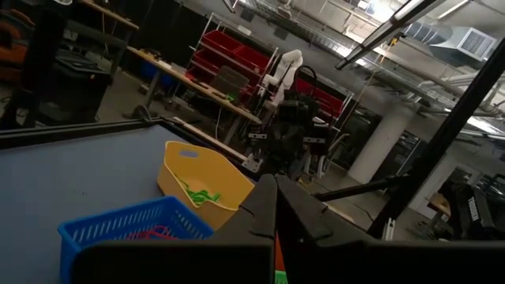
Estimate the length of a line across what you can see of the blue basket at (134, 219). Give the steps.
Actual size ≈ 14.9 cm
Edge pixels: (61, 254), (191, 212)
Apparent size = √((191 - 61)² + (254 - 212)²) = 137 px
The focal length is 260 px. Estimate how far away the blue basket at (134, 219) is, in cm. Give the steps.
Distance = focal length · actual size / apparent size = 260 · 14.9 / 137 = 28.3 cm
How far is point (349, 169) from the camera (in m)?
4.824
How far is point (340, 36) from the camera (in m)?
4.343
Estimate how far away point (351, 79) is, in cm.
461.8
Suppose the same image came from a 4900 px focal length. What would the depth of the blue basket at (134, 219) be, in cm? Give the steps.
Distance = focal length · actual size / apparent size = 4900 · 14.9 / 137 = 532.9 cm
